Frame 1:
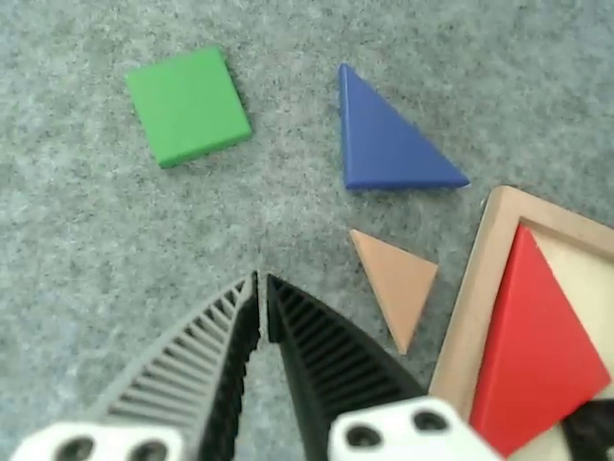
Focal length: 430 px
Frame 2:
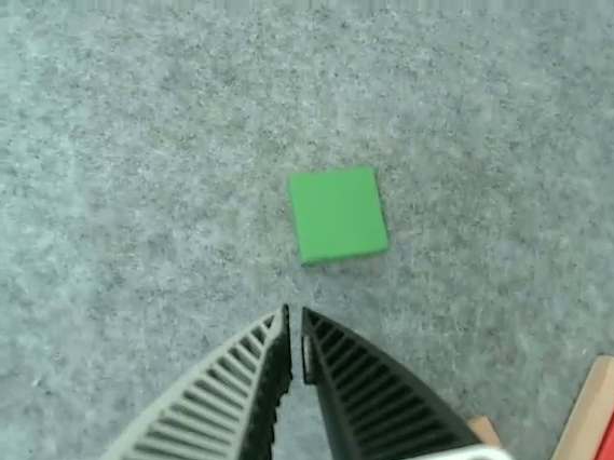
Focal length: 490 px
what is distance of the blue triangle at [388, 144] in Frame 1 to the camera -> Measured from the camera, the blue triangle at [388, 144] in Frame 1 is 0.154 meters away.
